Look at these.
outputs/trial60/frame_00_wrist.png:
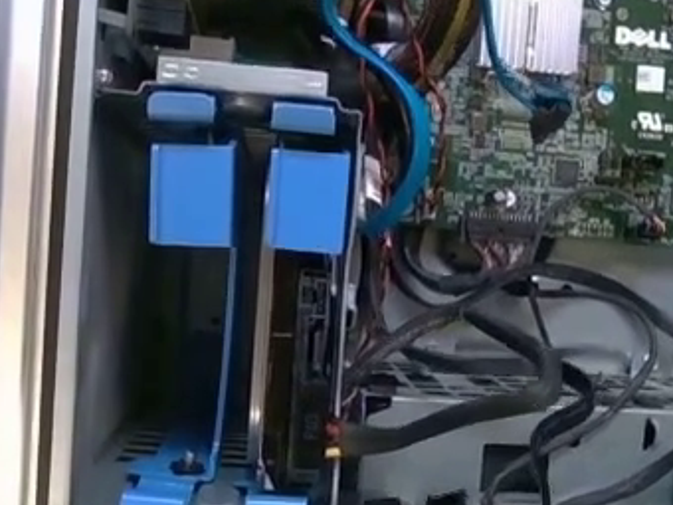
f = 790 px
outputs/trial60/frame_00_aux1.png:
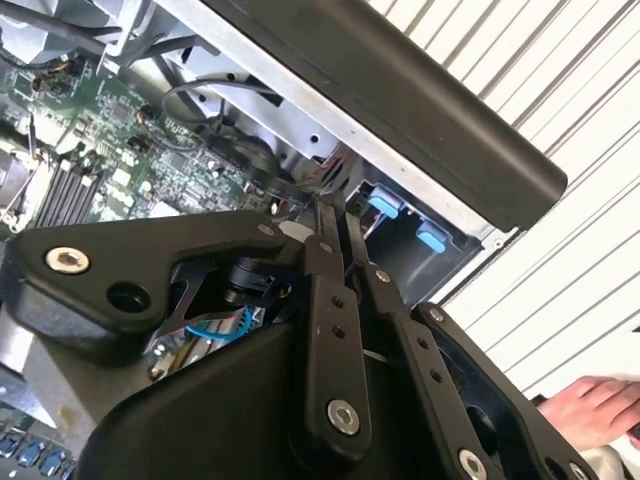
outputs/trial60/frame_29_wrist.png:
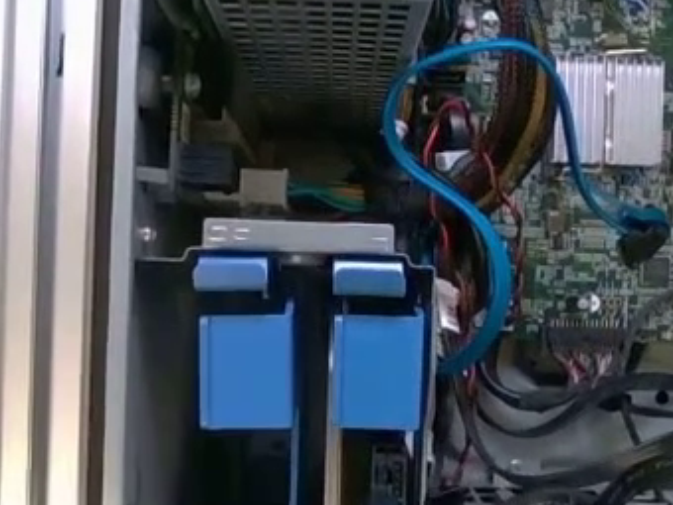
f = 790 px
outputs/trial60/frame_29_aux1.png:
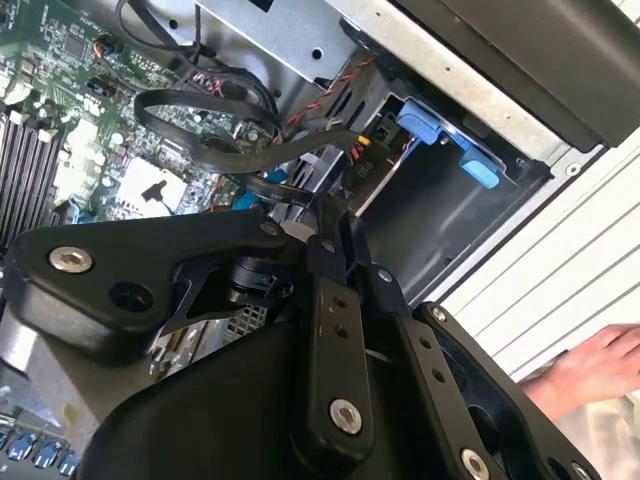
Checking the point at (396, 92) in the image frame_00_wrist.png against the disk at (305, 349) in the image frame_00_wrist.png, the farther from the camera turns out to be the point at (396, 92) in the image frame_00_wrist.png.
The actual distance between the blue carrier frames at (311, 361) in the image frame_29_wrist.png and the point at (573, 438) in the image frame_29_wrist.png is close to 17.8 cm.
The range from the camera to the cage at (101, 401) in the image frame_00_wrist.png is 24.0 cm.
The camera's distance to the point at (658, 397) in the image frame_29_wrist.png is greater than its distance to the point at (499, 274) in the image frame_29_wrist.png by 11.2 cm.
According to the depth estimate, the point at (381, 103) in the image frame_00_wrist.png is 26.8 cm from the camera.
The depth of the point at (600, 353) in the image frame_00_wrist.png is 36.6 cm.
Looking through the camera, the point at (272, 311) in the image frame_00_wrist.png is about 21.2 cm away.
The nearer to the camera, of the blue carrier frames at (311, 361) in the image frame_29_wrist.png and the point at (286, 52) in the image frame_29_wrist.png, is the blue carrier frames at (311, 361) in the image frame_29_wrist.png.
